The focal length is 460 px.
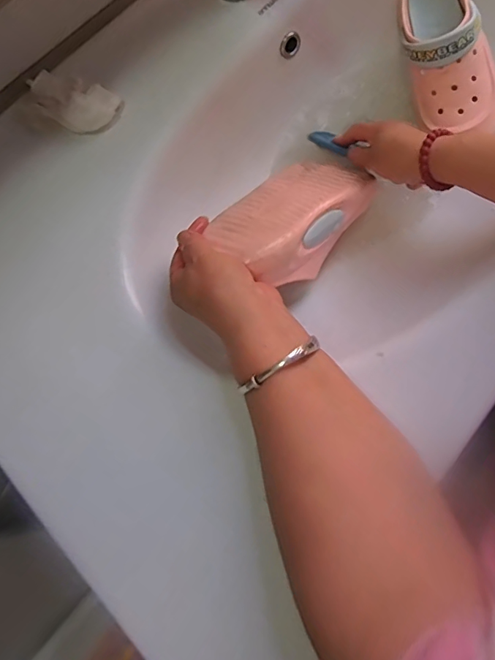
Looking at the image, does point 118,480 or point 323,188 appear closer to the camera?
point 118,480

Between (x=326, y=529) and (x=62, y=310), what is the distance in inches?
9.90

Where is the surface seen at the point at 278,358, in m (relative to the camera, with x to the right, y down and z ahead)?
(0.022, 0.014, 0.315)

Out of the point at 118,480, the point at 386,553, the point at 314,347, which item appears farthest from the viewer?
the point at 118,480

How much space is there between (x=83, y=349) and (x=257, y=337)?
0.477 ft

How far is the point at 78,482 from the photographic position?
0.374 meters

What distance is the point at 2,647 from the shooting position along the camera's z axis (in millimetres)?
875

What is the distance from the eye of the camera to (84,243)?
408 millimetres

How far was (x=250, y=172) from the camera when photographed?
0.473 metres

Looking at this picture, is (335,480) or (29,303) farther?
(29,303)

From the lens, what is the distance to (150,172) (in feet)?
1.357

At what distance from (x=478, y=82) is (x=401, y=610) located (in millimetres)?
448

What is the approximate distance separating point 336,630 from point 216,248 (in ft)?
0.791

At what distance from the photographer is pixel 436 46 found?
0.385m

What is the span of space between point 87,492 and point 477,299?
30.3 centimetres

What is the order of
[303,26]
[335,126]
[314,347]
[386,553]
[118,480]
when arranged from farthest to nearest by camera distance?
[335,126], [303,26], [118,480], [314,347], [386,553]

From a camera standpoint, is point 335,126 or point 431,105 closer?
point 431,105

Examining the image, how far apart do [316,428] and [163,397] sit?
0.136m

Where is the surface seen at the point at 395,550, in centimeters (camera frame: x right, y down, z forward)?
(7.9, 10.6, 26.6)

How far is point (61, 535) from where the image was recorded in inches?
14.68

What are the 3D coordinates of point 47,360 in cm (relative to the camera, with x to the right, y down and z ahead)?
(-14.1, 1.3, 39.2)

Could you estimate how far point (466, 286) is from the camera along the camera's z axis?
1.137 feet

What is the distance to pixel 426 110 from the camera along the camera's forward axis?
1.445ft
